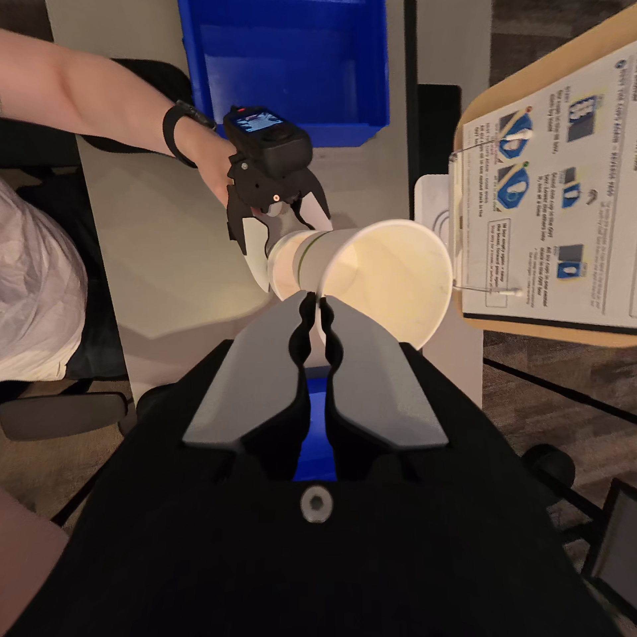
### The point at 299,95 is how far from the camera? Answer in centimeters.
approximately 47.6cm

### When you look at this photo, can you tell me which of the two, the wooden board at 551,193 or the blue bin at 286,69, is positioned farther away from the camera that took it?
the blue bin

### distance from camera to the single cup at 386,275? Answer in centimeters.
approximately 18.5cm

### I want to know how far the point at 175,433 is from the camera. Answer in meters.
approximately 0.064m

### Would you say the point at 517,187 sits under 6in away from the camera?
no

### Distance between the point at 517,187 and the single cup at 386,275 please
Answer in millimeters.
approximately 315mm

